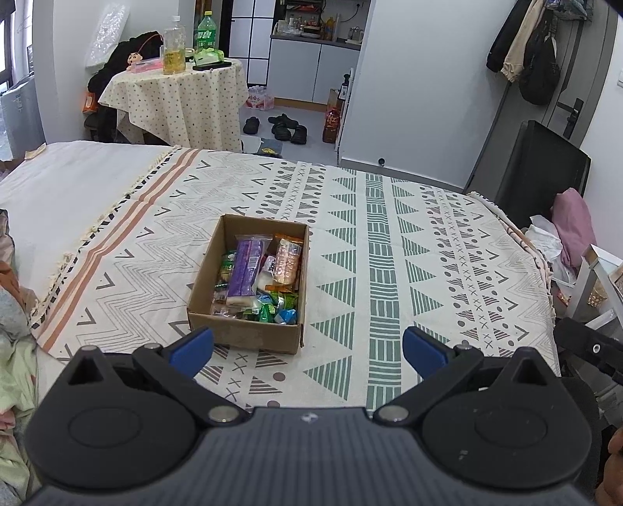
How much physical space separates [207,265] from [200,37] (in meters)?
1.05

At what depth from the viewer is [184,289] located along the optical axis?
0.47 m

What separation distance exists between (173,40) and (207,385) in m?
1.02

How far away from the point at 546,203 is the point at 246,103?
2.61 m

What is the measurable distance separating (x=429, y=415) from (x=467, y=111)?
1.93 m

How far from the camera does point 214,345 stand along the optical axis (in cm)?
41.4

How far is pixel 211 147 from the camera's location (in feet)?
3.32

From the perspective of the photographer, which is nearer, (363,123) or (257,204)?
(257,204)

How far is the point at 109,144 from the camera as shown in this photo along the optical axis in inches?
33.69

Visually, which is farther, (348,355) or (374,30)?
(374,30)

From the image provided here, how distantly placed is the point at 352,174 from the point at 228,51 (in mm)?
3017

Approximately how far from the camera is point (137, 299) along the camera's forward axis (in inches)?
17.43

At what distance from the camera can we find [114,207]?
60.8 centimetres

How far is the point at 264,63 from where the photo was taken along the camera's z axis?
2.72m

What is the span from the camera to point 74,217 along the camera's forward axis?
1.846ft

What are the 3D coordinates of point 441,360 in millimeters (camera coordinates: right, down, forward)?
(50, 38, 96)

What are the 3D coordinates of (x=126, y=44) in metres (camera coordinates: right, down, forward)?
(-1.047, -1.239, 1.061)

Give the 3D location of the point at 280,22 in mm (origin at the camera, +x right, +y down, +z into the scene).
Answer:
(-290, -2419, 2219)

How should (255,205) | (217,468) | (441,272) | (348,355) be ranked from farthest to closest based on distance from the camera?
(255,205) → (441,272) → (348,355) → (217,468)

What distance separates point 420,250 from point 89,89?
1.82 metres

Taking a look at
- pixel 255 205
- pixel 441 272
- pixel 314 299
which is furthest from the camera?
pixel 255 205

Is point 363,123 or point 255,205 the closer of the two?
point 255,205

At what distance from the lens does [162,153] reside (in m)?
0.82
